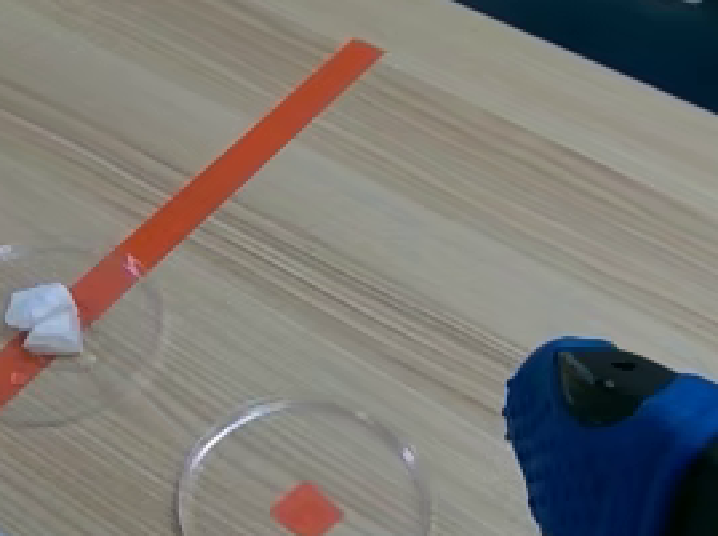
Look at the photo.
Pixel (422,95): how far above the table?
Around 0.0 in
